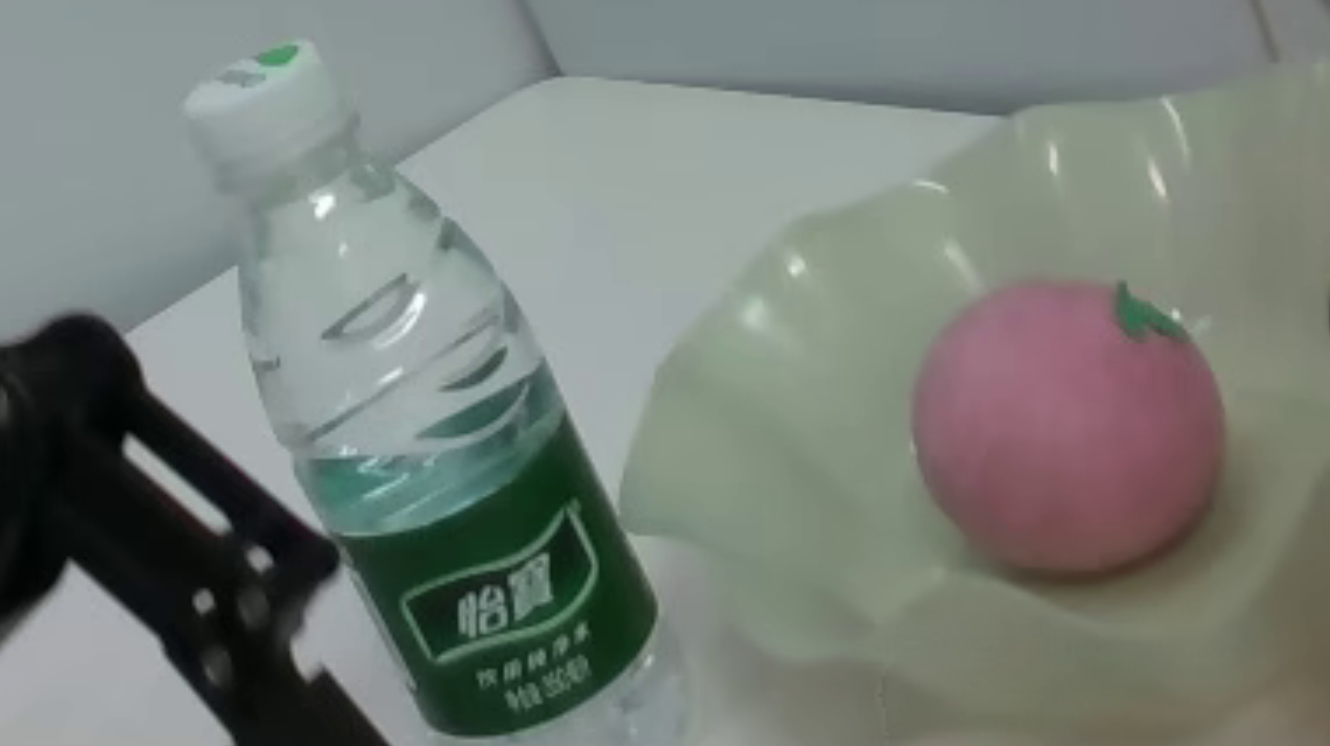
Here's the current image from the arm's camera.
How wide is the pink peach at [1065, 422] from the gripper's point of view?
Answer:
6.3 centimeters
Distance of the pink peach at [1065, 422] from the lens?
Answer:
43.8 centimeters
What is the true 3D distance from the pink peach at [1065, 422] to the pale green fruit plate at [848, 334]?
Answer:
9.7 centimeters
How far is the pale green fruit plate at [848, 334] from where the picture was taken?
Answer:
53.0 centimeters
